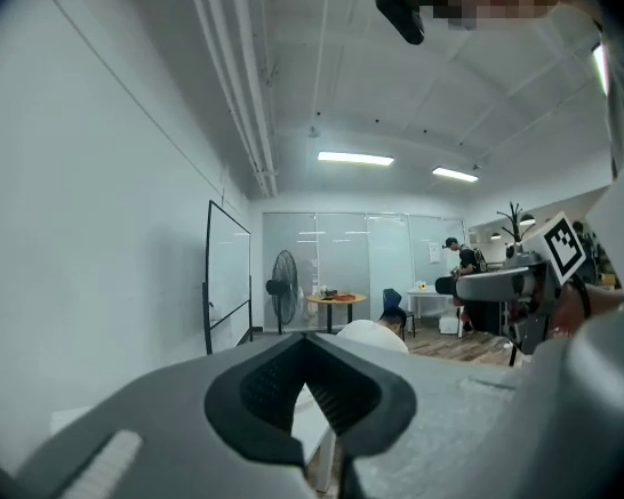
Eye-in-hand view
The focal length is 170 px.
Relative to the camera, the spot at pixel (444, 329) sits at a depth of 8 feet.
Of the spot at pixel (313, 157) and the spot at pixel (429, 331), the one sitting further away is the spot at pixel (313, 157).
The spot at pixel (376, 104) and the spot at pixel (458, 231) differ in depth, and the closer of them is the spot at pixel (376, 104).
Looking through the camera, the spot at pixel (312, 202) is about 11 feet away.
